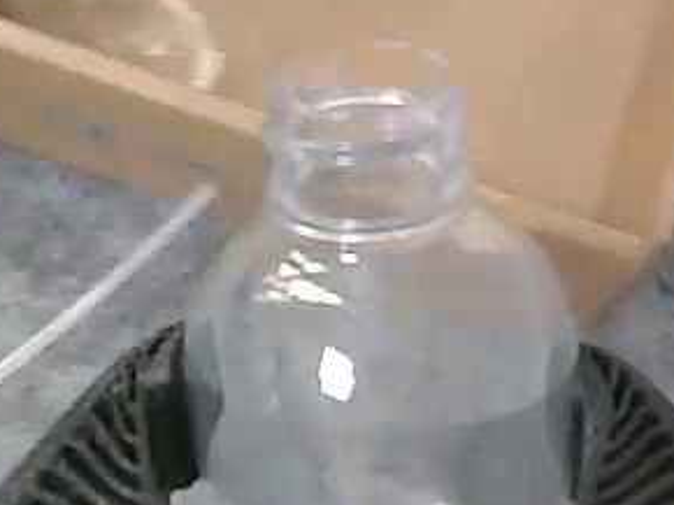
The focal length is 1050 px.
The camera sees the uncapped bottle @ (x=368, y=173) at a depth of 119mm.
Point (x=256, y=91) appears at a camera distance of 255mm.
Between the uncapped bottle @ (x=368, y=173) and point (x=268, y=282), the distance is 17mm.
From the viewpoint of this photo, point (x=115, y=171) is 238mm away.
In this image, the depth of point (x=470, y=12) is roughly 264mm.
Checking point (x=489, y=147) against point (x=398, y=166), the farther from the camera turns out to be point (x=489, y=147).
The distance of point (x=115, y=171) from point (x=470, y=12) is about 97mm.
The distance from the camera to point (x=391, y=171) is 119mm.
